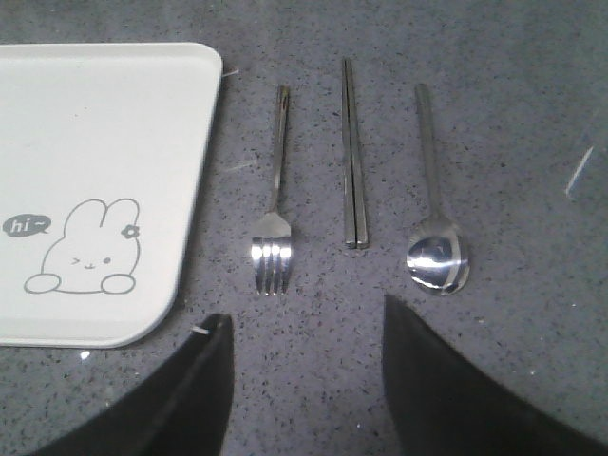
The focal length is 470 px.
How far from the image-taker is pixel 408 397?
93mm

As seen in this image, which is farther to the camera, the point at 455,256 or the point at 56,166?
the point at 56,166

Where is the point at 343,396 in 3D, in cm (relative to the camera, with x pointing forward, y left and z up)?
(24.2, -2.2, -9.2)

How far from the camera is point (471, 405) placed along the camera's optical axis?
0.073 metres

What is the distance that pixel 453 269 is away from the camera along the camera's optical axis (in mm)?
277

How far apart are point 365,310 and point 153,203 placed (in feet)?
0.519

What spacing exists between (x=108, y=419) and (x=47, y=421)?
214 millimetres

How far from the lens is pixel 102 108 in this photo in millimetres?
376

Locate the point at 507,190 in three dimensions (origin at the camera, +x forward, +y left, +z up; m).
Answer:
(0.312, -0.137, 0.018)

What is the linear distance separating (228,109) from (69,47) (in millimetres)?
160

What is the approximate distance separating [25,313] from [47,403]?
5.7cm

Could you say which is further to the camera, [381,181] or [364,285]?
[381,181]

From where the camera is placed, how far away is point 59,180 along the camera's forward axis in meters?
0.333

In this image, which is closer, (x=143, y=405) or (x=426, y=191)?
(x=143, y=405)

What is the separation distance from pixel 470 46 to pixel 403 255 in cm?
22.0

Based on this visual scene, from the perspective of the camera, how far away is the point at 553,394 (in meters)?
0.237

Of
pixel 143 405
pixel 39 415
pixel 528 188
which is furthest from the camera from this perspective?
pixel 528 188

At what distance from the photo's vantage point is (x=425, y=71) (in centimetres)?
38.6

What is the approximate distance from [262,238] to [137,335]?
0.302ft

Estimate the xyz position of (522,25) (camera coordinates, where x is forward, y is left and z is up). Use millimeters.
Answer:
(416, -195, 169)

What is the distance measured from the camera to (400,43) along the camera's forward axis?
0.410m

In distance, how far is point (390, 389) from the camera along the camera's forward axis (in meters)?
0.106

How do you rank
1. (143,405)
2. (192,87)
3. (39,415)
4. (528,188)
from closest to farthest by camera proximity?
(143,405) < (39,415) < (528,188) < (192,87)
